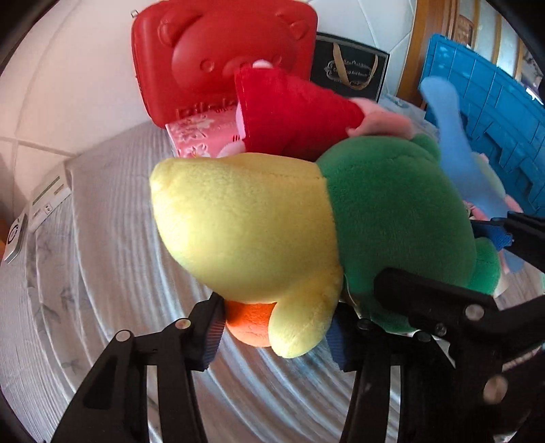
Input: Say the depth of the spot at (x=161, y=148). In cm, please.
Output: It's roughly 26.7 centimetres from the lens.
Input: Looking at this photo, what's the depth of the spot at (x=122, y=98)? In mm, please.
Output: That's 266 millimetres.
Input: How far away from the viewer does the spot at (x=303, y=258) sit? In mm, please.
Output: It's roughly 77 millimetres from the lens.
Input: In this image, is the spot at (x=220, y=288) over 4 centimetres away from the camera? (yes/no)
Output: yes
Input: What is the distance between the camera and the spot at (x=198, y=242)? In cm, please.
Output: Roughly 7.4 centimetres from the viewpoint.
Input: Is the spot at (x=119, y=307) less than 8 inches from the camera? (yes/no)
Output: yes
